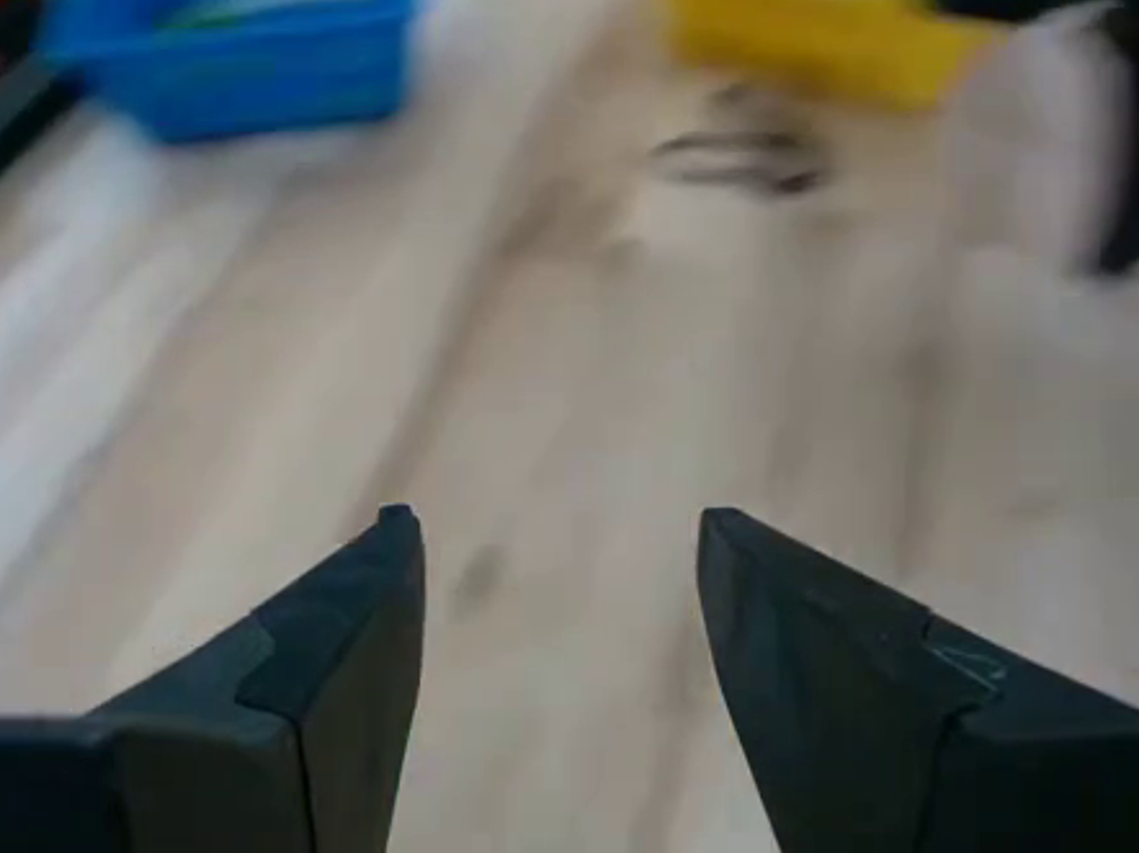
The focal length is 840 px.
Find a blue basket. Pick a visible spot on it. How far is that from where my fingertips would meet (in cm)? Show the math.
Where the fingertips would meet: at (566, 543), depth ≈ 11.0 cm
Blue basket: at (284, 57), depth ≈ 34.8 cm
Ahead = object depth - fingertip depth = 34.8 - 11.0 = 23.8 cm
Right of the fingertips ≈ -9.6 cm
Down from the fingertips ≈ -16.1 cm
Distance = √(ahead² + right² + down²) = √(23.8² + (-9.6)² + (-16.1)²) = 30.3 cm
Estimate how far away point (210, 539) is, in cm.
27.1
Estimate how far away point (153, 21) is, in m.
0.424
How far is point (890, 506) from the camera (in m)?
0.268
